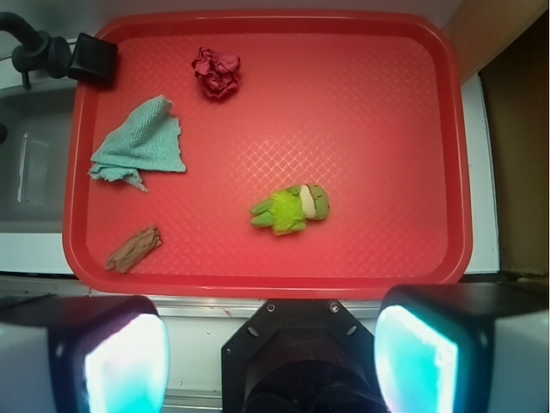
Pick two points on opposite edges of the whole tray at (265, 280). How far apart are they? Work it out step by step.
Actual size ≈ 41.9 cm
Edge pixels: (69, 153), (466, 157)
Apparent size = √((466 - 69)² + (157 - 153)²) = 397 px
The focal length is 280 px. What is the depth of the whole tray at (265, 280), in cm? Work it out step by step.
Depth = focal length · actual size / apparent size = 280 · 41.9 / 397 = 29.6 cm
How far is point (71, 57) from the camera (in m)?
0.287
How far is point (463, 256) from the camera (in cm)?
27.7
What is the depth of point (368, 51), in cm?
31.0
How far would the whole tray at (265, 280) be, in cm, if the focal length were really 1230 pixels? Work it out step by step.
Depth = focal length · actual size / apparent size = 1230 · 41.9 / 397 = 129.8 cm
